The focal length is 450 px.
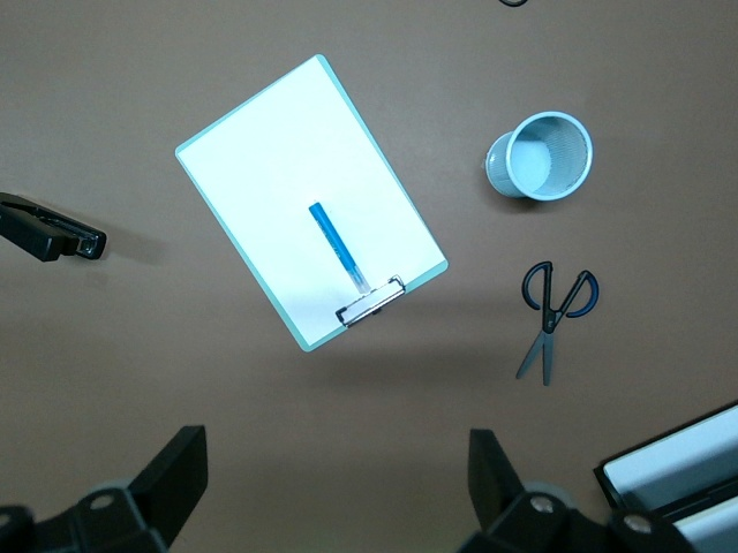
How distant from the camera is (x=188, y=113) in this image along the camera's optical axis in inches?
21.79

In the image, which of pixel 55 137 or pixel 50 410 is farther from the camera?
pixel 50 410

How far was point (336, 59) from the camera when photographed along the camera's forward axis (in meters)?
0.541

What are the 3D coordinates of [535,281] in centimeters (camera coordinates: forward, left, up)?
(57.1, -21.0, -0.4)

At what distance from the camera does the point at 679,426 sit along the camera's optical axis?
59.2 cm

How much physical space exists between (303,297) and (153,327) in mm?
206

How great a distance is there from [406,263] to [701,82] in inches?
16.46

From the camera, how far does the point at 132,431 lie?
2.009 feet

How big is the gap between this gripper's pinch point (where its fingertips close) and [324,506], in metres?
0.528

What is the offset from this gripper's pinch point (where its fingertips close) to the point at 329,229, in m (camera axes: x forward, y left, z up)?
(0.388, 0.042, 0.120)

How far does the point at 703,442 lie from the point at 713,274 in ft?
0.719

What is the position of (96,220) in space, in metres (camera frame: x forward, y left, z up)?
(0.574, 0.357, 0.075)

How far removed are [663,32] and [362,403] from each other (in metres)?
0.591

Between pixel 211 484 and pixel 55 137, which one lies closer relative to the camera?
pixel 55 137

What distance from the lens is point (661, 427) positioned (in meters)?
0.594

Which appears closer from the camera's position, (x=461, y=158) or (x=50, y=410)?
(x=461, y=158)

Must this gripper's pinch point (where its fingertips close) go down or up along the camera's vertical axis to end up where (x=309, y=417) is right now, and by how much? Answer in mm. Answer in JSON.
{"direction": "down", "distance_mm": 129}

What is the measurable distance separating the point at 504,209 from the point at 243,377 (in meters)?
0.405

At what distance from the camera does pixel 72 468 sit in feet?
2.040

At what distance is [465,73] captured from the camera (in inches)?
21.26

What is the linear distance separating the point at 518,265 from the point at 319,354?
0.282 metres

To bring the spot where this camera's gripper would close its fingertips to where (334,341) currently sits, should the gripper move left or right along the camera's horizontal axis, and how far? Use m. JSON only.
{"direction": "left", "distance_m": 0.038}

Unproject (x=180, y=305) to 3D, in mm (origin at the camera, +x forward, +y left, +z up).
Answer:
(587, 252, -36)

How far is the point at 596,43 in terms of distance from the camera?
53.2cm

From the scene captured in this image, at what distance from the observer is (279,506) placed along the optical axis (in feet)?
2.042
